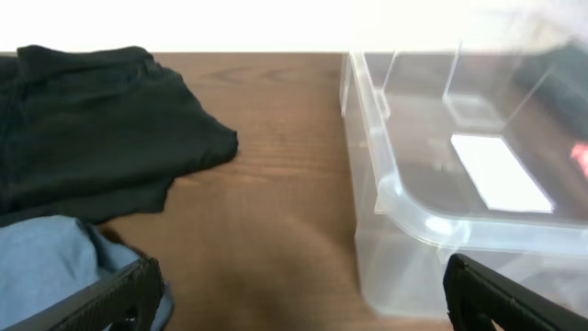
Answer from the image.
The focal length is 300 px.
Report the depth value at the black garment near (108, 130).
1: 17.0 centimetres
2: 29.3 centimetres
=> 2
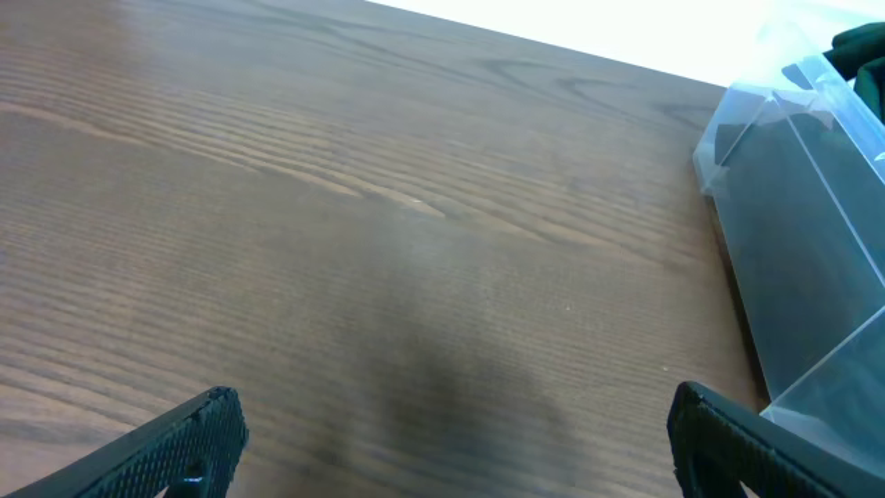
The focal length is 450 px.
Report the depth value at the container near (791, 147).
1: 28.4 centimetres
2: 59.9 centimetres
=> 1
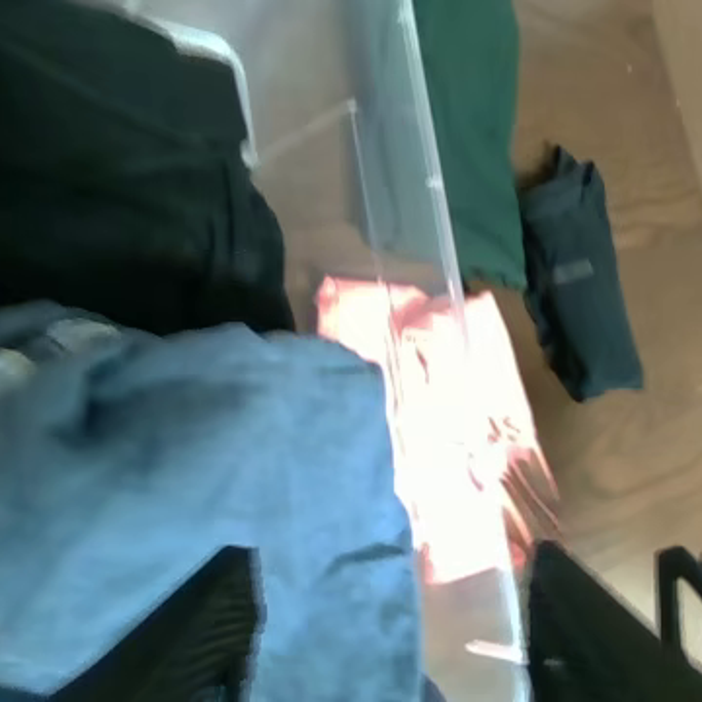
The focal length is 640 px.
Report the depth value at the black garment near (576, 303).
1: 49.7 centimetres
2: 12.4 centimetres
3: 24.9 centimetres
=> 1
